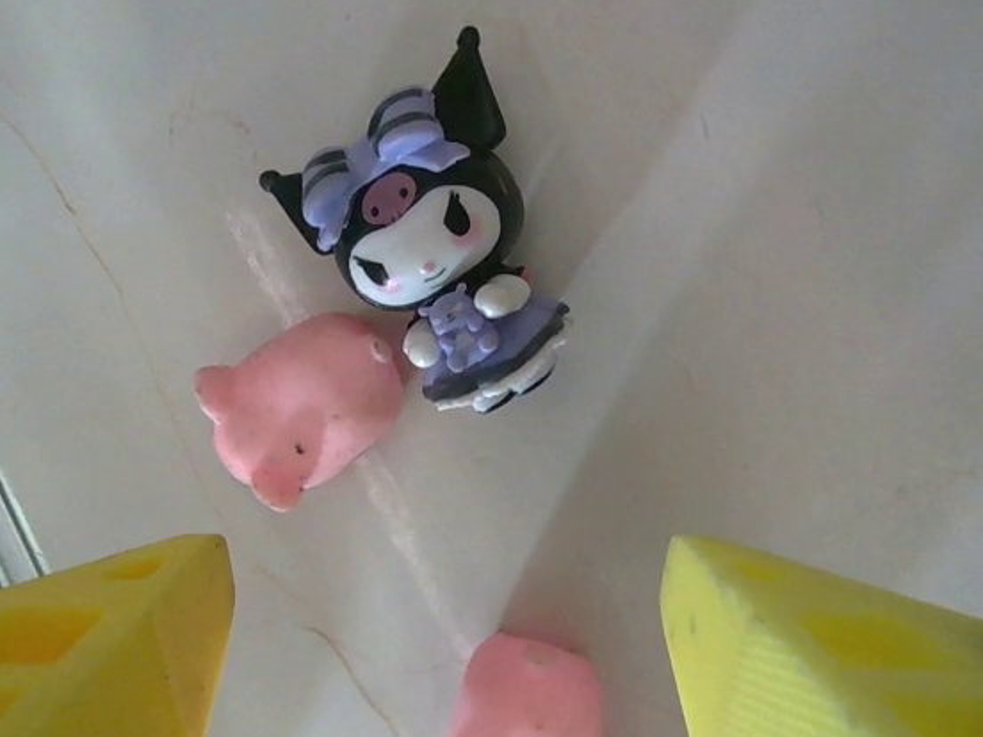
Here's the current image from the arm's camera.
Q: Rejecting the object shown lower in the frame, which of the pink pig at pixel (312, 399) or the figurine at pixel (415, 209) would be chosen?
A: the figurine
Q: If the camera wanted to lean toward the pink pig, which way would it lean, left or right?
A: left
